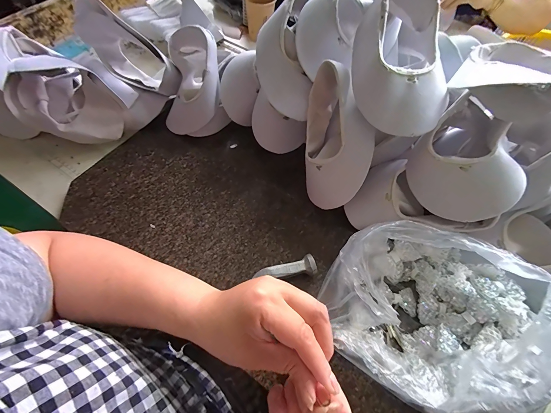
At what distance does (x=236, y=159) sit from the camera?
454 mm

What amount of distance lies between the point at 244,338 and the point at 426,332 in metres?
0.242

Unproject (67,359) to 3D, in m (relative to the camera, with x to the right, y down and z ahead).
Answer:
(-0.146, 0.108, 0.183)

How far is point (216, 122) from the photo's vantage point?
464 mm

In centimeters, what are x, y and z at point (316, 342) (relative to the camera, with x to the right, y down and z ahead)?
(3.0, 10.1, 19.3)

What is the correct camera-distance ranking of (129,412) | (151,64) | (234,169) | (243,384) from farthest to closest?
(151,64), (234,169), (243,384), (129,412)

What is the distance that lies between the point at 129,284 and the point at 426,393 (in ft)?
1.050

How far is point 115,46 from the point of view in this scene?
1.459ft

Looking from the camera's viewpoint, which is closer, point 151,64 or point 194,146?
point 194,146

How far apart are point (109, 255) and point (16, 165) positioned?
1.122 ft

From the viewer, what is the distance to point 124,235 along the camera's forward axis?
0.380m

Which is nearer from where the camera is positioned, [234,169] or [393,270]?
[393,270]

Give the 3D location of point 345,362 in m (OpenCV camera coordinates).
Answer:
(0.084, 0.187, 0.313)

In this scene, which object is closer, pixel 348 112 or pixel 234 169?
pixel 348 112

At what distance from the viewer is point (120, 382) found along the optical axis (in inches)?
7.73

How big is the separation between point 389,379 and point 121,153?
1.658 feet

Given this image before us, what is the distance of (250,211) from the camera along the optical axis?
408mm

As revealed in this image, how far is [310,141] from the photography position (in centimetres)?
39.4

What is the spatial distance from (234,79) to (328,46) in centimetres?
15.7

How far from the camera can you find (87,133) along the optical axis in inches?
16.96

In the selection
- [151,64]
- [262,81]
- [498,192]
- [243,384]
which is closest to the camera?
[498,192]

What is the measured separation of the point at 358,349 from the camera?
0.957ft

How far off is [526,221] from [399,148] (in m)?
0.183
